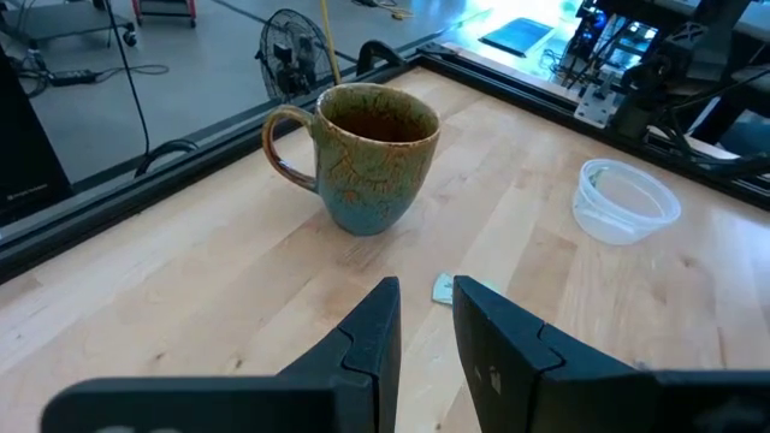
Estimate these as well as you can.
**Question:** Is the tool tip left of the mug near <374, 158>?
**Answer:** no

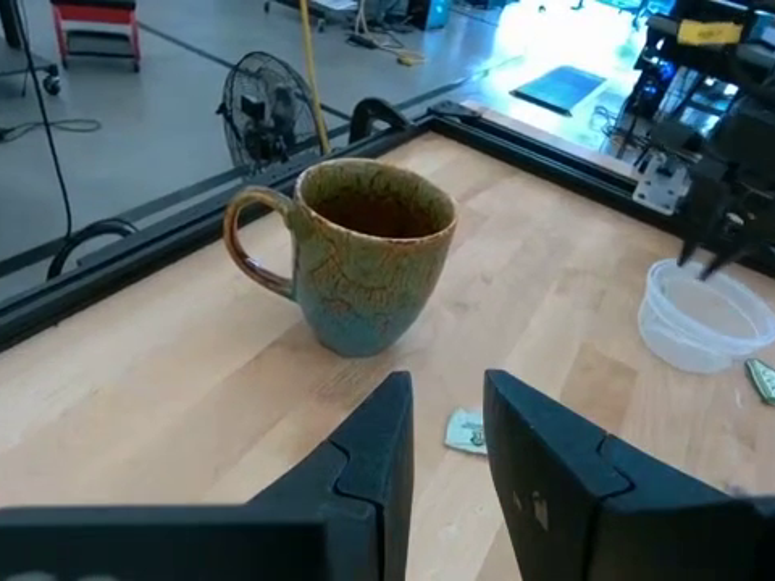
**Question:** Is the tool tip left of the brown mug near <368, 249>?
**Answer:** no

